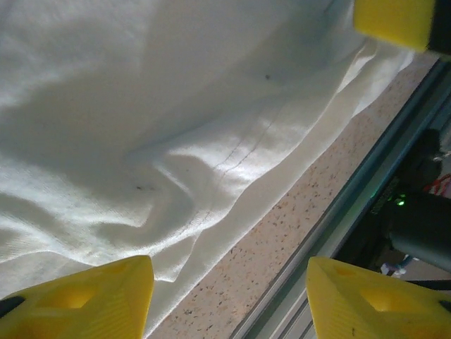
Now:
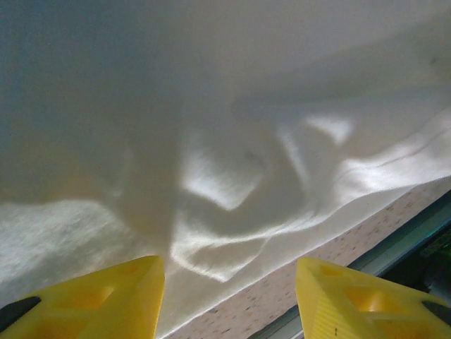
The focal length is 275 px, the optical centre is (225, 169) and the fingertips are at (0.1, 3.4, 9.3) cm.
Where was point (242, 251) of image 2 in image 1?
[175, 253]
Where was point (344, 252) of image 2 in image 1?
[290, 232]
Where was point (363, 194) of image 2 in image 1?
[247, 185]
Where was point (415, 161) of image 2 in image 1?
[257, 154]
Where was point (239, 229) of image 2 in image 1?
[154, 237]
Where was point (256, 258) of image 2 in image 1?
[192, 256]
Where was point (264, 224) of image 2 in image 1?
[170, 229]
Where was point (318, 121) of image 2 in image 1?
[177, 151]
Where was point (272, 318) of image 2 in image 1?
[249, 306]
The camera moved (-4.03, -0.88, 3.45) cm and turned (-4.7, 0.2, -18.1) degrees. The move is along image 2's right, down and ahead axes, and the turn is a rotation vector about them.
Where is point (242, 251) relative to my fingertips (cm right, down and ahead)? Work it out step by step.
In image 1: (175, 253)
Lens distortion: small
Without the rotation = (175, 253) rotated by (4.7, -0.2, 18.1) degrees = (155, 210)
Parallax in x = 155 - 242 = -87 px
Pixels from centre = 155 - 225 = -70 px
Depth = (focal length * move right - pixels from centre * move ahead) / parallax = (275 * (-4.03) - (-70) * 3.45) / (-87) = (-1108.25 - (-241.5)) / (-87) = -866.75 / (-87) = 10.0 cm
Right of the camera = (x - centre x) * depth / focal length = (242 - 225) * 10.0 / 275 = 0.6 cm
Down from the camera = (y - centre y) * depth / focal length = (251 - 169) * 10.0 / 275 = 3.0 cm
Offset = (right, down, depth) - fingertips = (0.6, 3.0, 10.0) - (0.1, 3.4, 9.3) = (0.5, -0.4, 0.7) cm
Between the fingers? maybe
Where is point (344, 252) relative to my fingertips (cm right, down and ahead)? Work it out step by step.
In image 1: (290, 232)
Lens distortion: small
Without the rotation = (290, 232) rotated by (4.7, -0.2, 18.1) degrees = (269, 225)
Parallax in x = 269 - 344 = -75 px
Pixels from centre = 269 - 225 = 44 px
Depth = (focal length * move right - pixels from centre * move ahead) / parallax = (275 * (-4.03) - 44 * 3.45) / (-75) = (-1108.25 - 151.8) / (-75) = -1260.05 / (-75) = 16.8 cm
Right of the camera = (x - centre x) * depth / focal length = (344 - 225) * 16.8 / 275 = 7.3 cm
Down from the camera = (y - centre y) * depth / focal length = (252 - 169) * 16.8 / 275 = 5.1 cm
Offset = (right, down, depth) - fingertips = (7.3, 5.1, 16.8) - (0.1, 3.4, 9.3) = (7.2, 1.7, 7.5) cm
Between the fingers? no
